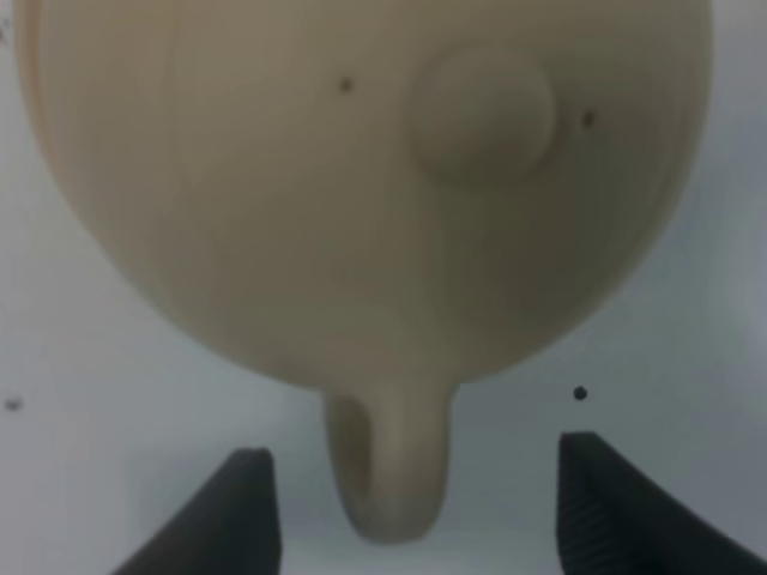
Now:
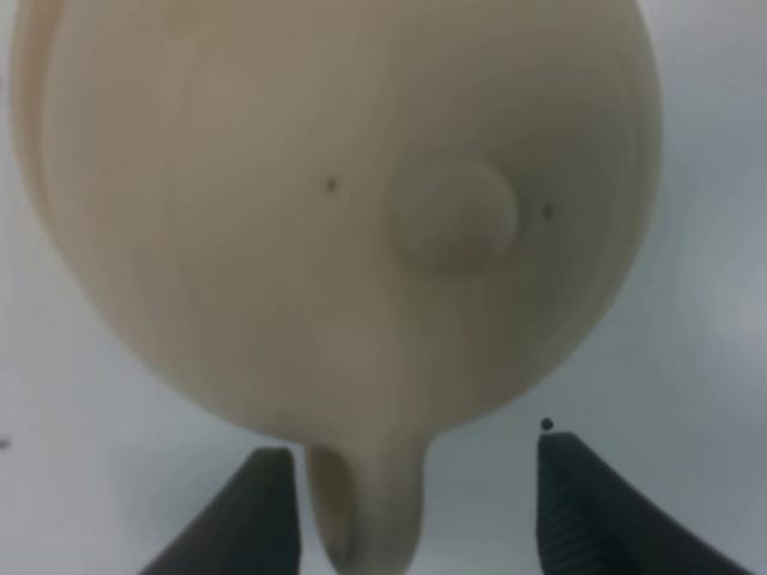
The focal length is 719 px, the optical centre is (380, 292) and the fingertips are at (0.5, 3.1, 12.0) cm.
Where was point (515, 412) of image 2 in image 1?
[544, 385]
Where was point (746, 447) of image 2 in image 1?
out of view
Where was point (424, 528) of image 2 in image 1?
[449, 491]
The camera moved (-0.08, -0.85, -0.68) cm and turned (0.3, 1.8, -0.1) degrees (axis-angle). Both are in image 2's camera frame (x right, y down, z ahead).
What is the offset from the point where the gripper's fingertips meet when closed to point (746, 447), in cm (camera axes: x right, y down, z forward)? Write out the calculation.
Match in image 1: out of view, so can't triangulate
Depth ≈ 20.4 cm
Right of the camera ≈ 10.2 cm
Down from the camera ≈ 4.3 cm
From the fingertips = (right, down, depth) - fingertips = (10.2, 4.3, 20.4) - (0.5, 3.1, 12.0) = (9.7, 1.2, 8.4) cm
Between the fingers? no
